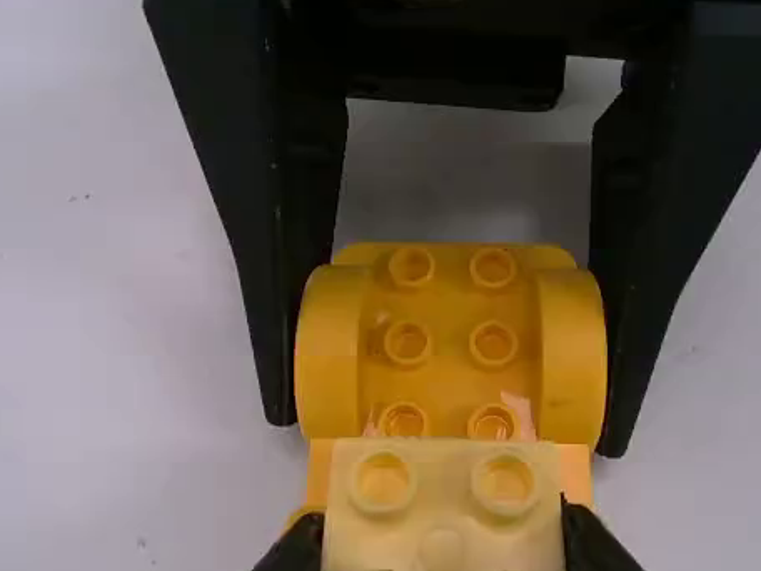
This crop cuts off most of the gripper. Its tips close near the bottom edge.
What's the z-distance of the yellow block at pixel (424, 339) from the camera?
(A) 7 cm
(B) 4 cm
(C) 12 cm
C
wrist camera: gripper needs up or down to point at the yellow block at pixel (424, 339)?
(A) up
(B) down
A
